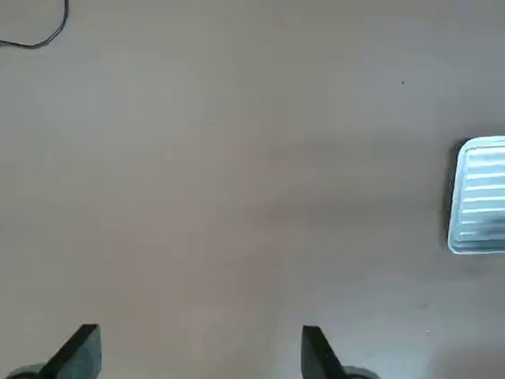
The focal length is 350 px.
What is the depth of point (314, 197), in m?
0.585
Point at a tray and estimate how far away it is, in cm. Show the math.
Pixel: (480, 207)
Opposite edges: (474, 137), (474, 253)
Size in the image = 253 - 137 = 116 px
Physical size ≈ 19.9 cm
Depth = focal length * physical size / size in the image = 350 * 19.9 / 116 = 60.0 cm
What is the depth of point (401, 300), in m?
0.636
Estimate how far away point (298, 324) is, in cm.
65.3
